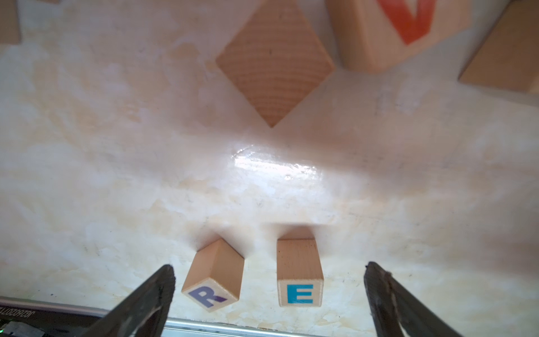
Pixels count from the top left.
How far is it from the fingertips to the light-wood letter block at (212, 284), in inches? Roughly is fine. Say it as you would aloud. two inches
